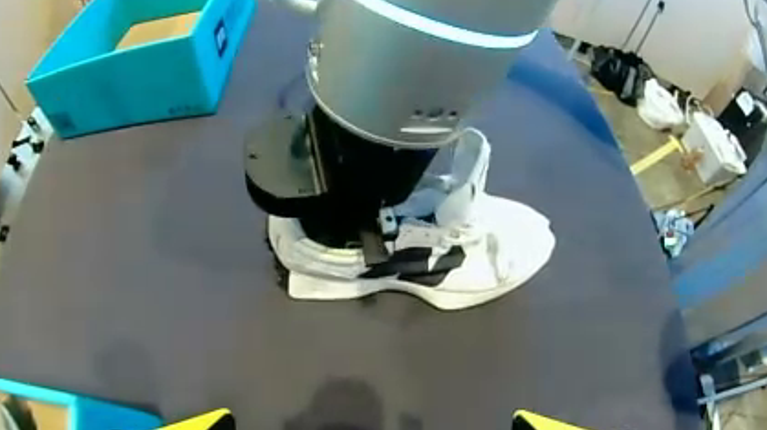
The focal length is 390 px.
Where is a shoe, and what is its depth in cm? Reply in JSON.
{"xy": [465, 244], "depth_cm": 34.0}
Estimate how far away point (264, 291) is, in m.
0.387
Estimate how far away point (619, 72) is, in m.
1.790
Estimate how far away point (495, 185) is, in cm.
47.0
